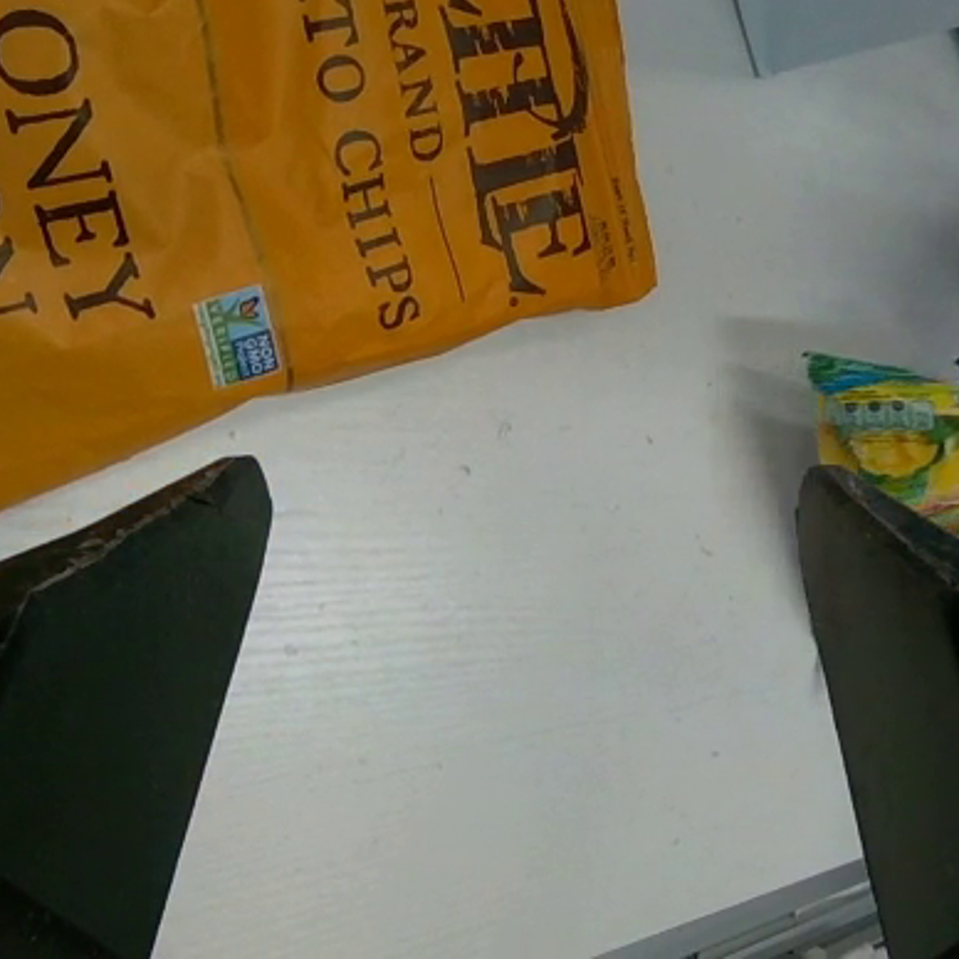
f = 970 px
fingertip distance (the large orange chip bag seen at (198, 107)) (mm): 137
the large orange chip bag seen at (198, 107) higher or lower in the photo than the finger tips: higher
